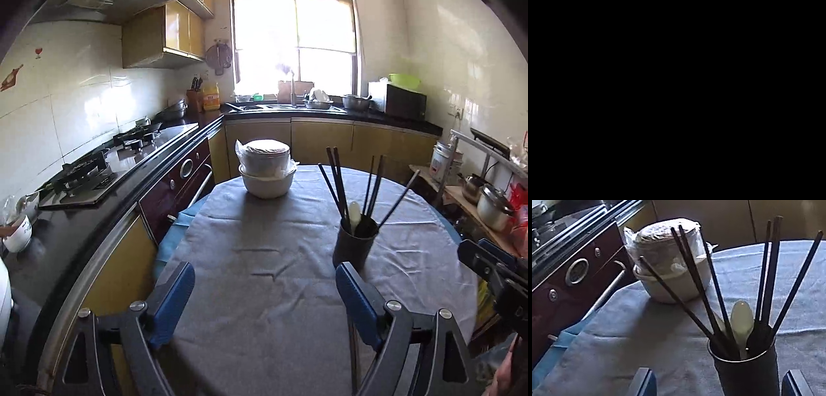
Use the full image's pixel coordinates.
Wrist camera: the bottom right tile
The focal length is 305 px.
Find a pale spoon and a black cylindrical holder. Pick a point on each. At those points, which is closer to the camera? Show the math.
Pale spoon: pixel (742, 319), depth ≈ 38.5 cm
Black cylindrical holder: pixel (750, 376), depth ≈ 34.0 cm
Comparison: 34.0 < 38.5
Answer: black cylindrical holder
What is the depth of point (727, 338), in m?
0.385
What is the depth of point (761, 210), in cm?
128.4
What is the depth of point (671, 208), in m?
1.334
